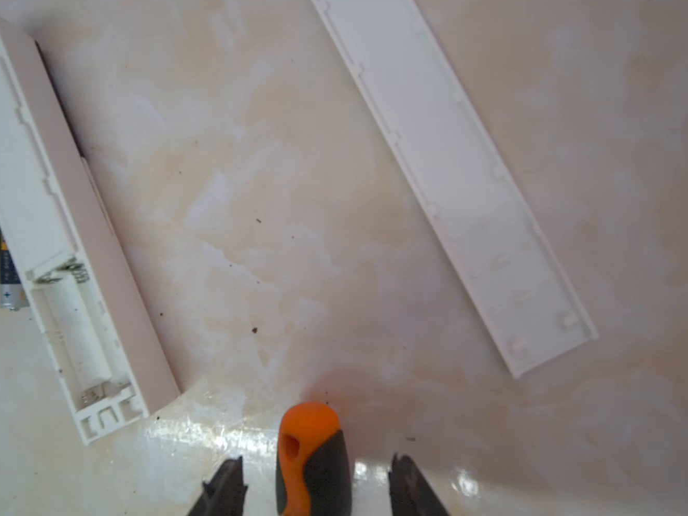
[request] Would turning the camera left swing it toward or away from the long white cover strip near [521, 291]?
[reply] away from
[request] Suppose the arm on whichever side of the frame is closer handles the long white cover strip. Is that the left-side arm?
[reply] no
